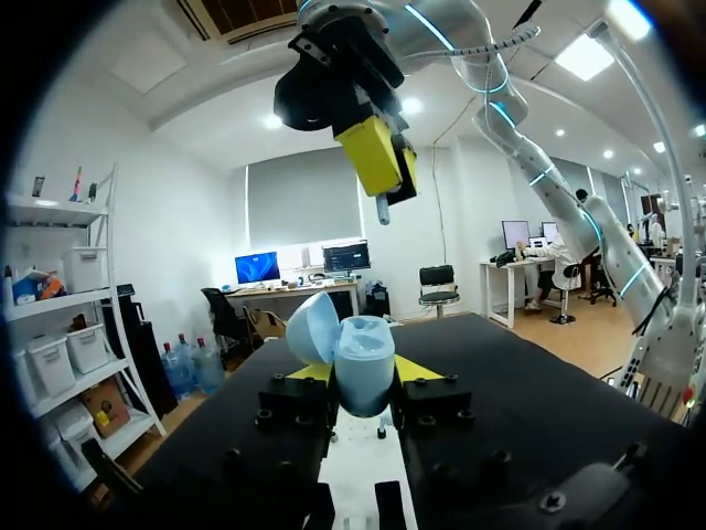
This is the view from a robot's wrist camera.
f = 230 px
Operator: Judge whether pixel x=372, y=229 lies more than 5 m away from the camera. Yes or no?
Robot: no
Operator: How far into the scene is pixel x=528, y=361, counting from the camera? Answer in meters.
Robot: 0.33 m
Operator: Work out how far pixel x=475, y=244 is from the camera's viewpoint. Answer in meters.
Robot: 2.52 m
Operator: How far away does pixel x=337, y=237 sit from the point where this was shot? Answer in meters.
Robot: 2.83 m
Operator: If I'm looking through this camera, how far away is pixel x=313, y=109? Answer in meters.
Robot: 0.16 m
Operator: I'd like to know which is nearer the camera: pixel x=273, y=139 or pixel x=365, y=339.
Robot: pixel x=365, y=339
